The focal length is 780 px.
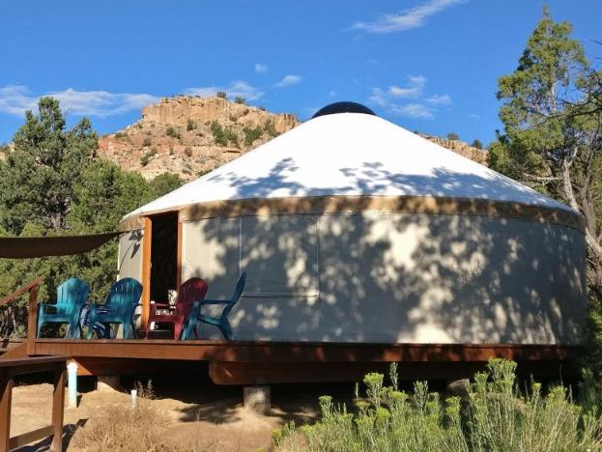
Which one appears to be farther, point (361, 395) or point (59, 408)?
point (361, 395)

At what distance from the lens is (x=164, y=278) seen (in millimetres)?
10096

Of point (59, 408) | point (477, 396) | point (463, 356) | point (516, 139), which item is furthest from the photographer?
point (516, 139)

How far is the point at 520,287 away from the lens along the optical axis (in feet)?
26.6

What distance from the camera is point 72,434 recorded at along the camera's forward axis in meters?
5.86

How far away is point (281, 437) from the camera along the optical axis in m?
3.23

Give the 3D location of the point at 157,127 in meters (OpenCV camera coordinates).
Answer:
(-8.60, -5.91, 46.05)

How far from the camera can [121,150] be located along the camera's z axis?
4193cm

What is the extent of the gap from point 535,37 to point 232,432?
1330 cm

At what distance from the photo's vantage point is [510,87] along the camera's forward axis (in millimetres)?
16838

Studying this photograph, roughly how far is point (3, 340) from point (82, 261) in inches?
163

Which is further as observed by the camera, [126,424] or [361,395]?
[361,395]

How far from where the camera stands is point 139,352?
6499 mm

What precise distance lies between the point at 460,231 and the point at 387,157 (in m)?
1.40

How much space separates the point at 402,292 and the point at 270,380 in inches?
70.8

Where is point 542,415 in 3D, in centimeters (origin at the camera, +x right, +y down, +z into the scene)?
(89, 71, 301)

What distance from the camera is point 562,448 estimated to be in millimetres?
2839

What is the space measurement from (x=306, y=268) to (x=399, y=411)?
4.43 meters

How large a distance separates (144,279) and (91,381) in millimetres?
1430

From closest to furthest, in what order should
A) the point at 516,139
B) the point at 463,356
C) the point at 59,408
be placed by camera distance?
the point at 59,408 < the point at 463,356 < the point at 516,139

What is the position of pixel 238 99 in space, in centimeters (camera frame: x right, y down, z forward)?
(-398, -792, 4900)

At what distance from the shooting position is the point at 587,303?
9.13 metres

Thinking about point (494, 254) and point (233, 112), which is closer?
point (494, 254)
